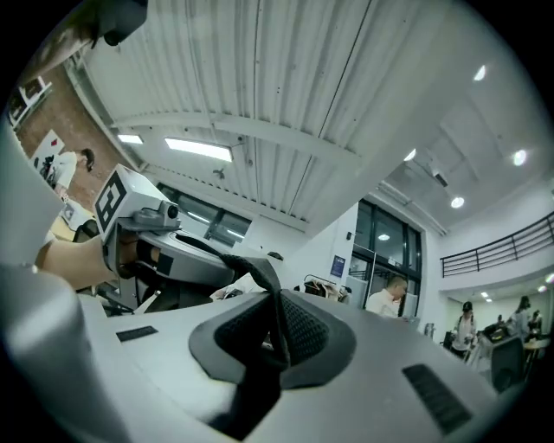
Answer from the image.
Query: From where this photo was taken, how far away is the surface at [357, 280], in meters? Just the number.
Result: 3.063
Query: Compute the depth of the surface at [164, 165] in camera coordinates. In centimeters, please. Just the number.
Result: 281.1
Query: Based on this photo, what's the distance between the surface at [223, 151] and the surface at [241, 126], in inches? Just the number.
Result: 13.7
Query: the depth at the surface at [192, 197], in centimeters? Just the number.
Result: 337.8
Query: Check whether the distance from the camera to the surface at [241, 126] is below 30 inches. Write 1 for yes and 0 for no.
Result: 0
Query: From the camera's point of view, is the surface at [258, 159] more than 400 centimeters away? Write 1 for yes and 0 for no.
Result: 0
